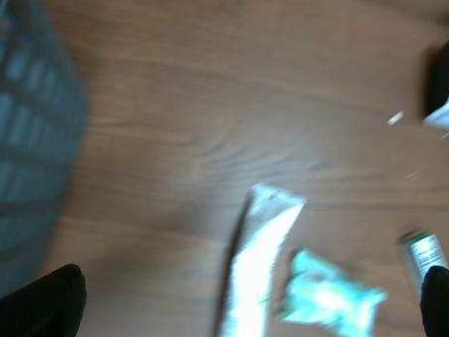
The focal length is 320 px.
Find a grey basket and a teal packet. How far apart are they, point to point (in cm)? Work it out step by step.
Grey basket: pixel (9, 99), depth ≈ 18.5 cm
Teal packet: pixel (329, 302), depth ≈ 37.2 cm
Difference across the image ≈ 30.5 cm
Depth difference = 37.2 − 18.5 = 18.7 cm
Total distance = √(difference across the image² + depth difference²) = √(30.5² + 18.7²) = 35.8 cm
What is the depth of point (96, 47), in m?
0.39
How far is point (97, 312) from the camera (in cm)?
36.4
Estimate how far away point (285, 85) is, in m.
0.43
